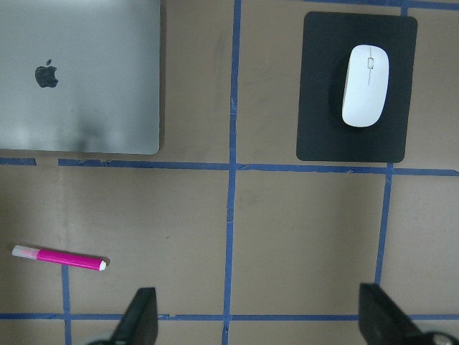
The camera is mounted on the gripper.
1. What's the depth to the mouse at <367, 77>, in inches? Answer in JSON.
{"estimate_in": 17.7}
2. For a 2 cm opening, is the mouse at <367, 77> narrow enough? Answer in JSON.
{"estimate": false}
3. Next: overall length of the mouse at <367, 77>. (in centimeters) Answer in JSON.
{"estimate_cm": 11.1}
